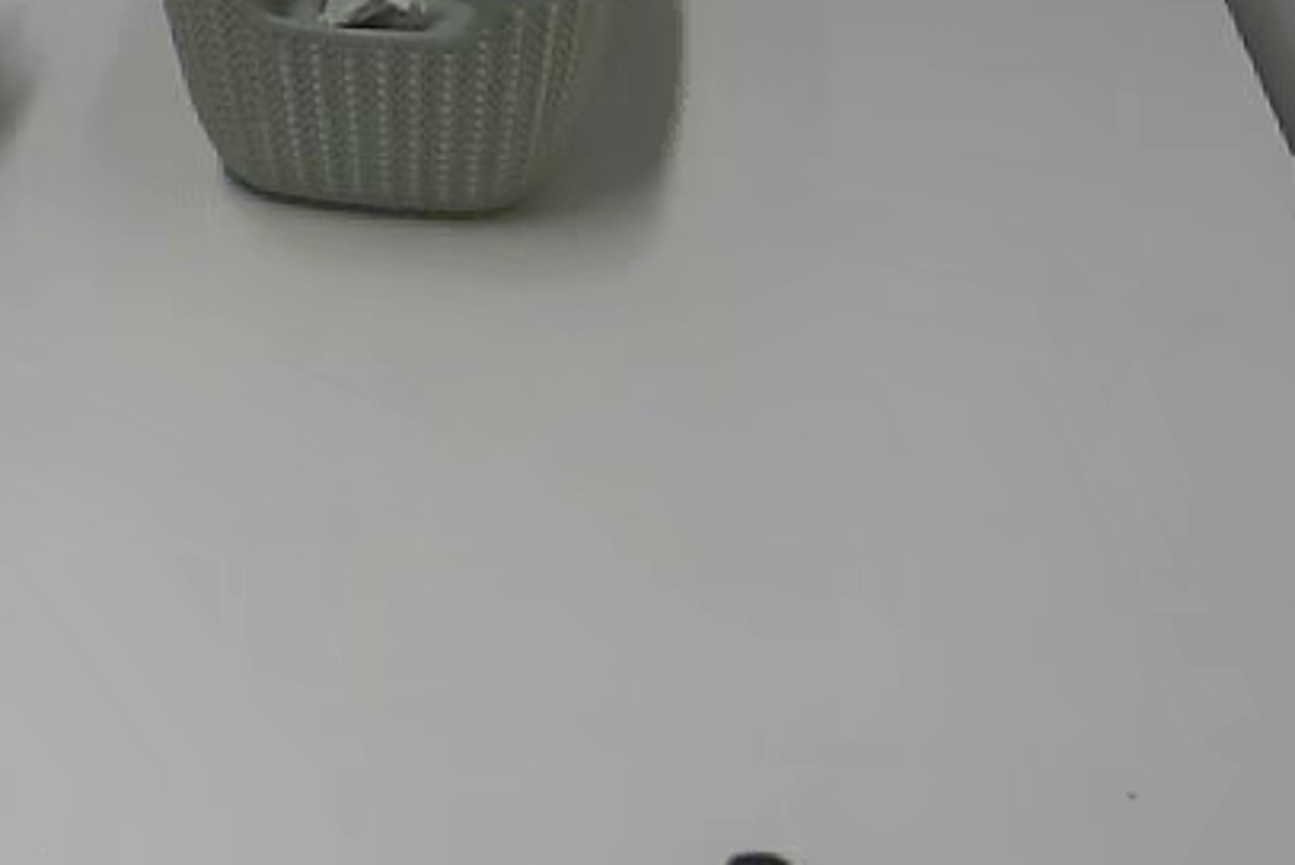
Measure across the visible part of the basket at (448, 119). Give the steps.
Physical size ~ 13.0 cm
Edges: (186, 82), (588, 82)
Size in the image = 588 - 186 = 402 px
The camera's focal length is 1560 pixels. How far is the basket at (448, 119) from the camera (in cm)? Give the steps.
Distance = focal length * physical size / size in the image = 1560 * 13.0 / 402 = 50.4 cm
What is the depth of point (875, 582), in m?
0.43
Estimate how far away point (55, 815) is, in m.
0.38
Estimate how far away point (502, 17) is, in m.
0.47
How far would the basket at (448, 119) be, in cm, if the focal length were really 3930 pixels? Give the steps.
Distance = focal length * physical size / size in the image = 3930 * 13.0 / 402 = 127.1 cm
